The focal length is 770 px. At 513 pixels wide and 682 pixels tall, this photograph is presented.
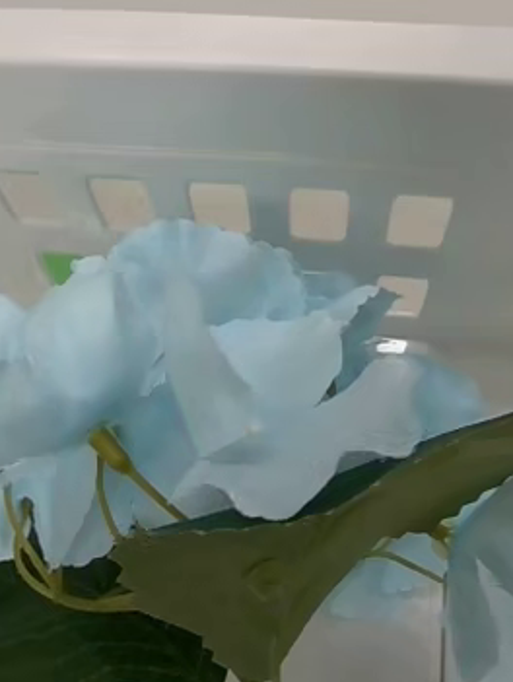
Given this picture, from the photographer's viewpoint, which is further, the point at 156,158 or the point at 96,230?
the point at 96,230

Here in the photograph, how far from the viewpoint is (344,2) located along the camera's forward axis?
11.96 inches

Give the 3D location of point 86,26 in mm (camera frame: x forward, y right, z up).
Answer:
(157, -35, 65)

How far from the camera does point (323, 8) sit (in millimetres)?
303

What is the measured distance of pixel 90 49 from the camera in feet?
0.51

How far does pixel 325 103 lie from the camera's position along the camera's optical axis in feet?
0.51

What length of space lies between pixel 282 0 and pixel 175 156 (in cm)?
16.4

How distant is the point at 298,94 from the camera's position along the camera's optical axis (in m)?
0.15

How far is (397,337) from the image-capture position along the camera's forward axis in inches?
9.69

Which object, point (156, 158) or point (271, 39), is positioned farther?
point (156, 158)

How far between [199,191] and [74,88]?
4.0 cm

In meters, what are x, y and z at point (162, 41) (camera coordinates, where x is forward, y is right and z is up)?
(0.155, -0.019, 0.061)

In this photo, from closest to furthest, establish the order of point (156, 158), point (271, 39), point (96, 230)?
1. point (271, 39)
2. point (156, 158)
3. point (96, 230)

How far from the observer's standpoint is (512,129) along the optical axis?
156mm

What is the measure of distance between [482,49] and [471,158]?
24mm

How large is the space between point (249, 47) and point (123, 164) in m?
0.04

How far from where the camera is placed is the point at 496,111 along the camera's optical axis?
0.15 meters

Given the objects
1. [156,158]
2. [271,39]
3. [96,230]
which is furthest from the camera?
[96,230]

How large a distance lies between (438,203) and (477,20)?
154mm

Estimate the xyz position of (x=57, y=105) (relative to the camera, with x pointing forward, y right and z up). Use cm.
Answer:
(16.3, -4.3, 5.1)

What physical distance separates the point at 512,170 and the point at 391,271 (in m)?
0.05

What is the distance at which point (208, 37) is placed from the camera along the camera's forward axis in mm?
154
